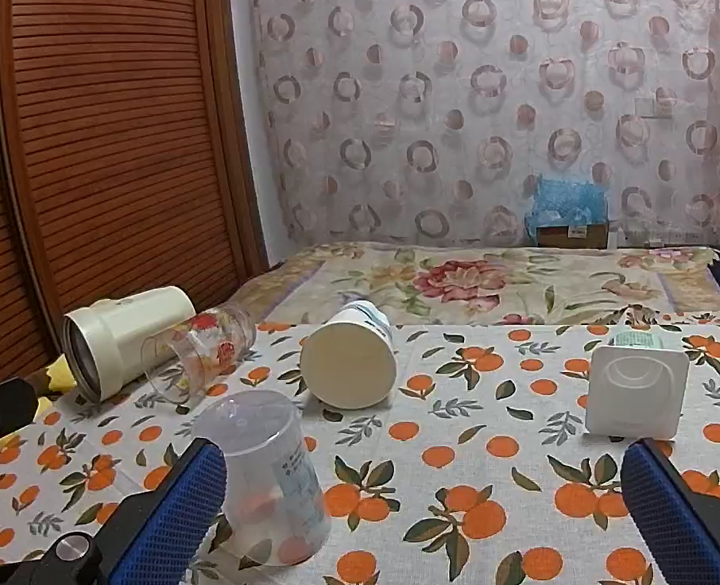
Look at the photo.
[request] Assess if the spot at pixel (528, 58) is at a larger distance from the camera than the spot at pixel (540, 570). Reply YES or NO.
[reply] YES.
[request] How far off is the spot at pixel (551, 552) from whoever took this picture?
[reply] 20.8 cm.
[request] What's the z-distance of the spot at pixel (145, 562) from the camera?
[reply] 7.3 cm.
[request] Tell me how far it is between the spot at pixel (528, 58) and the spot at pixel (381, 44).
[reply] 66.5 cm.
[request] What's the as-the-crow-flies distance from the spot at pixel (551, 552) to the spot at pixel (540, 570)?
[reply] 1.3 cm.
